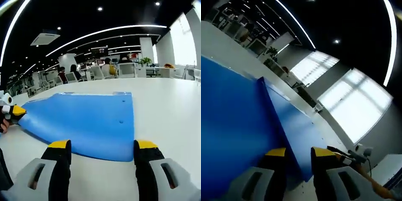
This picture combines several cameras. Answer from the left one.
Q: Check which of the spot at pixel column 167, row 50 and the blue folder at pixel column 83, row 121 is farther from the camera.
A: spot at pixel column 167, row 50
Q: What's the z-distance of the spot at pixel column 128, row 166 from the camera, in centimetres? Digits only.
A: 8.5
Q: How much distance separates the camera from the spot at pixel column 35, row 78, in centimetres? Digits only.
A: 469.9
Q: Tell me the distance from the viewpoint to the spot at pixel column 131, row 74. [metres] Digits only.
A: 2.199
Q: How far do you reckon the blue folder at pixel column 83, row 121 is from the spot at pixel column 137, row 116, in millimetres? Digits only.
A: 118
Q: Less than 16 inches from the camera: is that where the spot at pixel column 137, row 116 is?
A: yep
